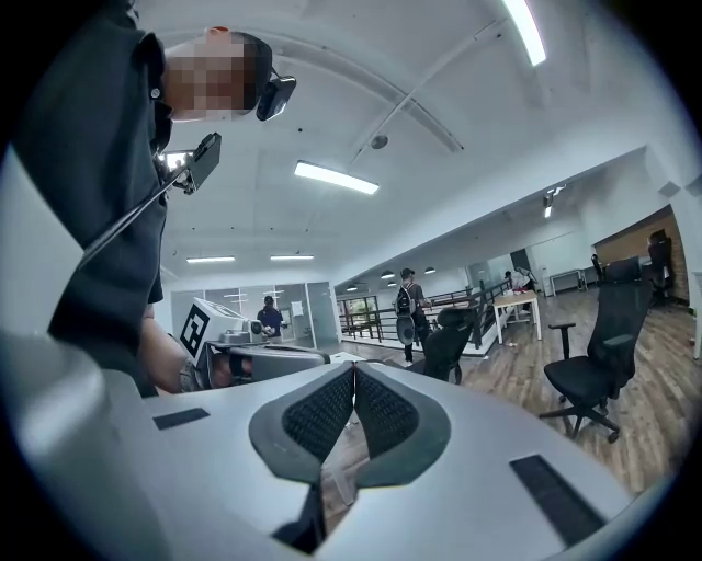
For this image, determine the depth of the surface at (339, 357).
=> The surface at (339, 357) sits about 143 centimeters away.
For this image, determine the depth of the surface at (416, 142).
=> The surface at (416, 142) sits about 216 centimeters away.
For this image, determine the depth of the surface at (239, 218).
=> The surface at (239, 218) sits about 327 centimeters away.
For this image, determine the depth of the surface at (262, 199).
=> The surface at (262, 199) sits about 295 centimeters away.
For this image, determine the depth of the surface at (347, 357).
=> The surface at (347, 357) sits about 139 centimeters away.
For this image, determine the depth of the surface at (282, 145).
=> The surface at (282, 145) sits about 193 centimeters away.
